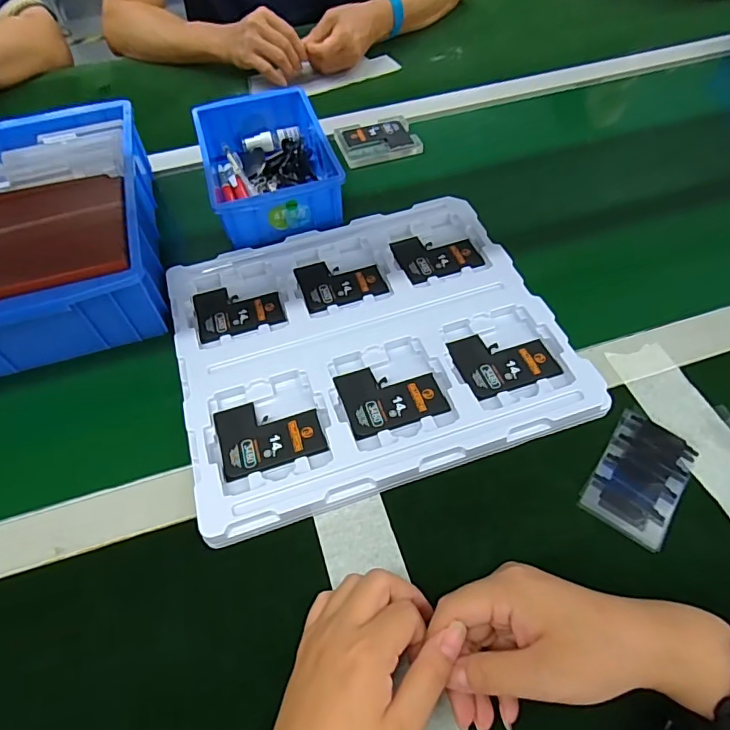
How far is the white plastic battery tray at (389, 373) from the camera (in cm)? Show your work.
Opposite edges: (195, 518), (601, 375)
True span ≈ 38.1 cm
Span in pixels = √((601 - 195)² + (518 - 375)²) = 430 px
Focal length ≈ 490 px
Depth = focal length × true span / span in pixels = 490 × 38.1 / 430 = 43.4 cm
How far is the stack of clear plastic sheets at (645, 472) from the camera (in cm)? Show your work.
Opposite edges: (670, 432), (618, 532)
True span ≈ 8.4 cm
Span in pixels = √((670 - 618)² + (532 - 432)²) = 113 px
Depth = focal length × true span / span in pixels = 490 × 8.4 / 113 = 36.4 cm
